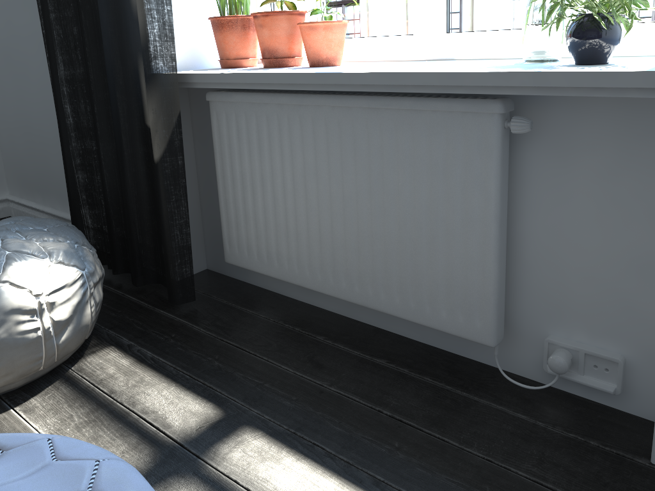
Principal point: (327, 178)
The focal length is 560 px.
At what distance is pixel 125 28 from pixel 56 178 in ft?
3.81

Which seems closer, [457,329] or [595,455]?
[595,455]

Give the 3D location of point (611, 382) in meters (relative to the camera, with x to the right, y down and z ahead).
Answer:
(0.64, 0.46, 1.26)

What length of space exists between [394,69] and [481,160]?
12.8 inches

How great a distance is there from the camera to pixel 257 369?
59.4 inches

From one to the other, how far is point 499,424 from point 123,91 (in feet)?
4.80

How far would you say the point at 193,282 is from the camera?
6.18ft

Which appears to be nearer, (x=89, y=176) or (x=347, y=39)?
(x=347, y=39)

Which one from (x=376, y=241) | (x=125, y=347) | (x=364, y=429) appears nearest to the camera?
(x=364, y=429)

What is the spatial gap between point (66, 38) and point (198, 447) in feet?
4.88

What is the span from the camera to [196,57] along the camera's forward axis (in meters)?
2.06

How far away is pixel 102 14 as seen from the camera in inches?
70.7

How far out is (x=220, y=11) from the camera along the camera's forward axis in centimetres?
196

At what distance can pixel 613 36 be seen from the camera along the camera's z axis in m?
1.15

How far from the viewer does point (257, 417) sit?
132cm

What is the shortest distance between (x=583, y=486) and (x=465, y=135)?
2.41 ft

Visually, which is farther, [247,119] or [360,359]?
[247,119]

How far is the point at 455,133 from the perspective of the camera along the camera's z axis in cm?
129

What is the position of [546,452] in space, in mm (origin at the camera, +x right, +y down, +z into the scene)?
(452, 565, 1161)

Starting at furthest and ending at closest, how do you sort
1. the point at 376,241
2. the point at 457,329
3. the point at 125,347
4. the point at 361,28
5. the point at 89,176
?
the point at 89,176 → the point at 361,28 → the point at 125,347 → the point at 376,241 → the point at 457,329

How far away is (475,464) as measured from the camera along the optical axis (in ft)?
3.73

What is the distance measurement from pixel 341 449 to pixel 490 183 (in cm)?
66

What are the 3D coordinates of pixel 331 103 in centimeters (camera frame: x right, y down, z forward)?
(1, -20, 150)
